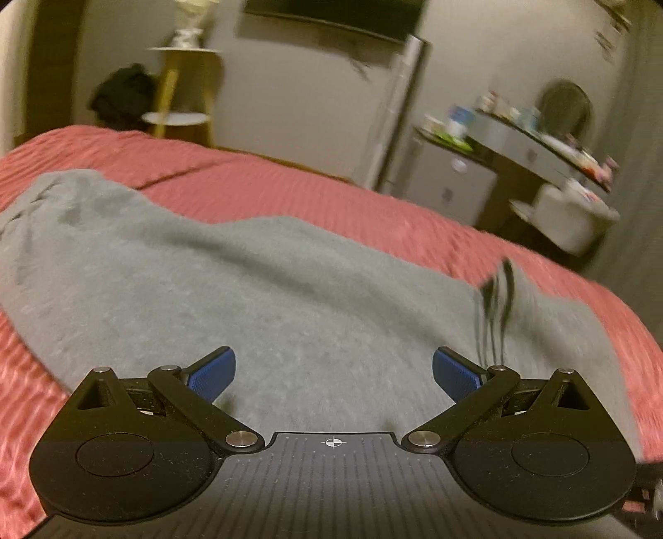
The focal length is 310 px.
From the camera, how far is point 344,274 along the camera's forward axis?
275 mm

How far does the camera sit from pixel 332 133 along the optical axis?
5.705 ft

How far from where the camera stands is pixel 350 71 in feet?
4.95

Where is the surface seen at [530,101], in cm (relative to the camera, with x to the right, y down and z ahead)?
(114.9, -100.0, 132.4)

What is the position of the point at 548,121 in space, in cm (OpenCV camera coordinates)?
(128.0, -90.4, 134.0)

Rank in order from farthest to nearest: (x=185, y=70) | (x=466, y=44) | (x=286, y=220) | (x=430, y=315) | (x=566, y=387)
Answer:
(x=185, y=70)
(x=466, y=44)
(x=286, y=220)
(x=430, y=315)
(x=566, y=387)

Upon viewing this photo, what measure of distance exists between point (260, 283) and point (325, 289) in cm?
5.8

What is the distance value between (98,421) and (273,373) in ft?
0.52

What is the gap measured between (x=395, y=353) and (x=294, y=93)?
1787 mm

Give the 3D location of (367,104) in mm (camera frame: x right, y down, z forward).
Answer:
(205, -990, 1620)

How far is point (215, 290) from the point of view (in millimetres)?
253

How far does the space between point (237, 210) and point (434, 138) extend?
127.7 centimetres

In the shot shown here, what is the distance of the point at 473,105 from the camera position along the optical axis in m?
1.43

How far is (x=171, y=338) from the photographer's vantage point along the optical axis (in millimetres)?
202

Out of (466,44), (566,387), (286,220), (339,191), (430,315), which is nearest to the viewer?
(566,387)

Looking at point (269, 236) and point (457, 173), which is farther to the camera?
point (457, 173)

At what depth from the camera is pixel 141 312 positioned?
20.8cm

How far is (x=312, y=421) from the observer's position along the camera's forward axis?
0.19 metres

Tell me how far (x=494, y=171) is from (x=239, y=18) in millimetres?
1676

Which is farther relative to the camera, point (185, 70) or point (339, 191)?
point (185, 70)

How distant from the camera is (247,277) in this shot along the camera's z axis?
27.4 cm

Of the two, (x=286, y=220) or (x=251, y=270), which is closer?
(x=251, y=270)
